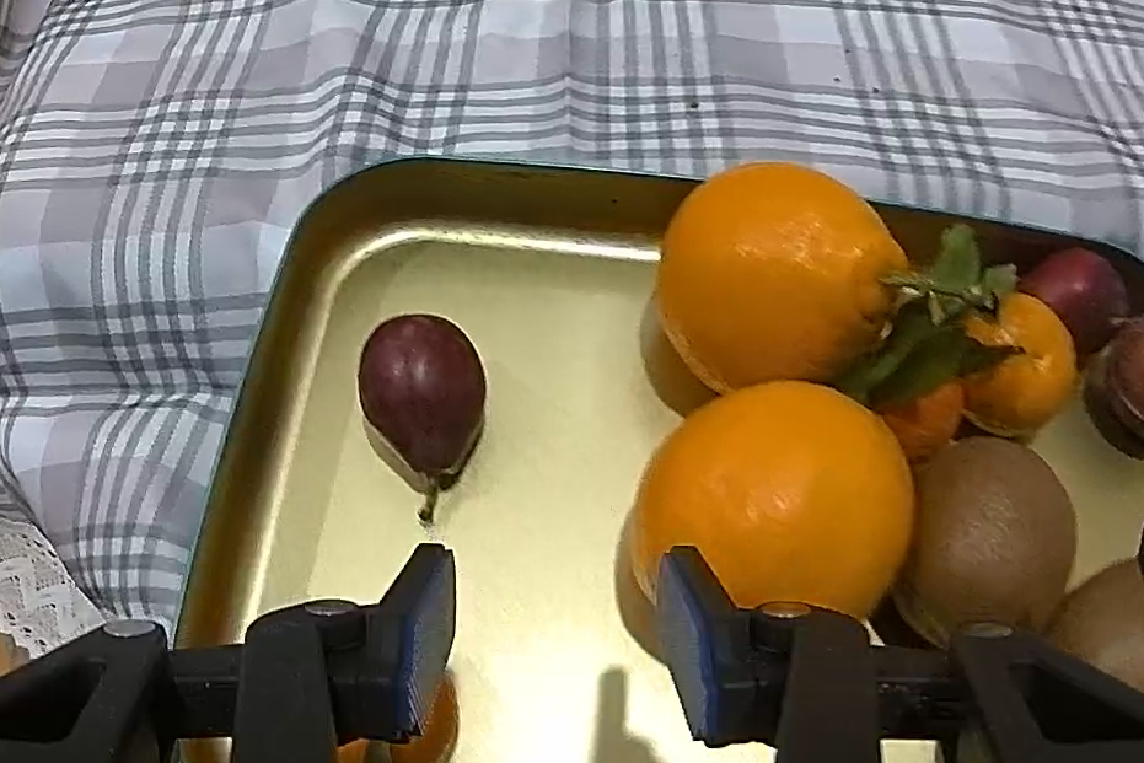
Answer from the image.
camera frame is x right, y down, z forward. where is the kiwi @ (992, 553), in inches?
(4.4, 2.0, 8.3)
